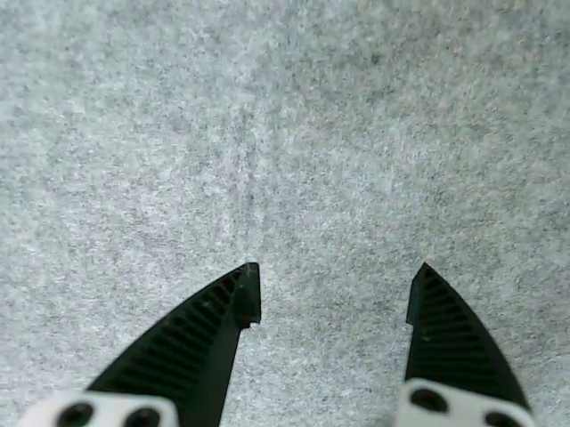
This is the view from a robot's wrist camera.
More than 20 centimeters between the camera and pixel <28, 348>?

yep

